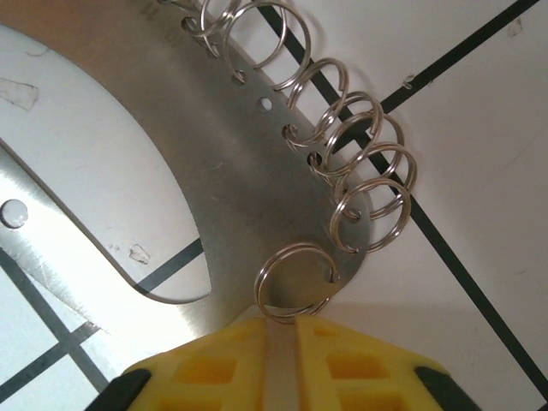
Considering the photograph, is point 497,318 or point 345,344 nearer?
point 345,344

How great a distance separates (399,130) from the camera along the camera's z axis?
0.317ft

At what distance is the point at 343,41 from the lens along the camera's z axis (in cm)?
9.6

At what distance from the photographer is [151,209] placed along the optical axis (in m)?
0.094

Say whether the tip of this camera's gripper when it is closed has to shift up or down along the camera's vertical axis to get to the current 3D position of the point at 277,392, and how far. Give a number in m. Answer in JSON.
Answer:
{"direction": "down", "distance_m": 0.018}

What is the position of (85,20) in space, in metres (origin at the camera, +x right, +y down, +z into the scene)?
(-0.052, -0.052, 0.093)

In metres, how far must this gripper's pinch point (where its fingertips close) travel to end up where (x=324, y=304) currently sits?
0.015

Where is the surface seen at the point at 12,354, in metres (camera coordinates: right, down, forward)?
(-0.072, 0.040, 0.092)

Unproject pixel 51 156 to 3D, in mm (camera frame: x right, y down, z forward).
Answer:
(-61, -15, 93)

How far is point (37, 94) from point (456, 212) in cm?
12.3

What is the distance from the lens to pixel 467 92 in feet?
0.320

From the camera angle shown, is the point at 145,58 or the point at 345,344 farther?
the point at 145,58

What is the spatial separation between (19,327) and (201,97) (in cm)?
8.1

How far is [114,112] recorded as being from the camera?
0.307ft

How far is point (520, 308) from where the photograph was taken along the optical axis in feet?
0.322

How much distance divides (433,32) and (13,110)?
4.75 inches

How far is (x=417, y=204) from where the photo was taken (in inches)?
3.82

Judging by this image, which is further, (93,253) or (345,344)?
(93,253)

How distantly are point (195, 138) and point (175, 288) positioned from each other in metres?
0.042

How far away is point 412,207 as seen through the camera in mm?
97

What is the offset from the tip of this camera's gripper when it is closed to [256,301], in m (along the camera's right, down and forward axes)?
(-0.007, -0.008, 0.002)

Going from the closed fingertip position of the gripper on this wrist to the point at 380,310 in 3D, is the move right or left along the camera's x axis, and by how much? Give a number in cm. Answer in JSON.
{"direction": "right", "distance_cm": 2.9}

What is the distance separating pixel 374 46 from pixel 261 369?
0.090 m

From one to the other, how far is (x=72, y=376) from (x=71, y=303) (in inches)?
0.80

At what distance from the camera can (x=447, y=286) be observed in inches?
3.83
